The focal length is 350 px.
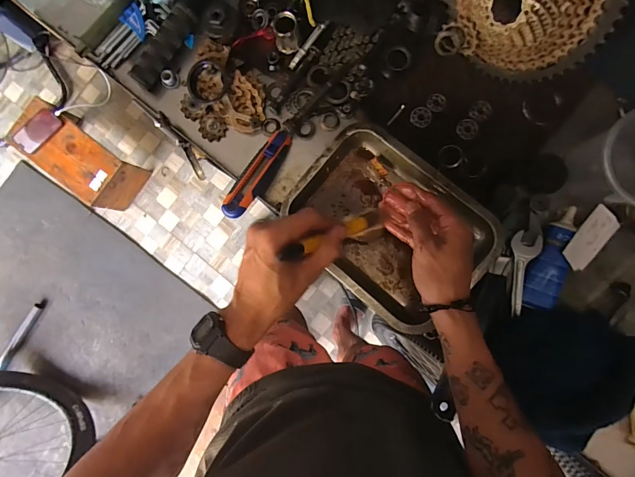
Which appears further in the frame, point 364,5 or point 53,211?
point 53,211

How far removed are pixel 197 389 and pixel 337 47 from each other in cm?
47.4

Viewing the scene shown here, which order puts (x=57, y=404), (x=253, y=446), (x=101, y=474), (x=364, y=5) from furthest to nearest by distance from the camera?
(x=57, y=404) > (x=364, y=5) > (x=253, y=446) > (x=101, y=474)

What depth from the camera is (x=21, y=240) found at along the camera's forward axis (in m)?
1.49

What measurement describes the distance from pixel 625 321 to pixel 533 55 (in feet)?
1.23

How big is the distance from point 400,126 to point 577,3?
22.1 cm

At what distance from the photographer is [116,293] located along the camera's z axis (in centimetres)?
148.7

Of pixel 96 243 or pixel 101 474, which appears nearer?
pixel 101 474

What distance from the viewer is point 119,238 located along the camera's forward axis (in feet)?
4.87

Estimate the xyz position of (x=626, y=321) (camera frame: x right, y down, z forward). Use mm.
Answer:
(421, 113, 479)

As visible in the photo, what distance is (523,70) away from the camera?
44.7cm

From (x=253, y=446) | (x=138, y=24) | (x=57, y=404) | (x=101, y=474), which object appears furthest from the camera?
(x=57, y=404)

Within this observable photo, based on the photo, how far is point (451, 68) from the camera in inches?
19.35

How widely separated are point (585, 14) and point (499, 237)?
248mm

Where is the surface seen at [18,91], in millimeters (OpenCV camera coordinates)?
(-1305, -639, 1531)

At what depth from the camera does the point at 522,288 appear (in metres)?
0.47

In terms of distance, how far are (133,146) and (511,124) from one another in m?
1.44

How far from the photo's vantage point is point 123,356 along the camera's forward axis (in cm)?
145.4

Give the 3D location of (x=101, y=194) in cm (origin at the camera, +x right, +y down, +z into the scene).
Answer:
(-77.9, -15.8, 126.5)

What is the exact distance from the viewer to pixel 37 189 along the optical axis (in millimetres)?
1484

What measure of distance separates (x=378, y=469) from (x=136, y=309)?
1.43 metres

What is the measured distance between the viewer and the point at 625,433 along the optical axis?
1.597ft

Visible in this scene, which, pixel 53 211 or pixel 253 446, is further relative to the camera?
pixel 53 211
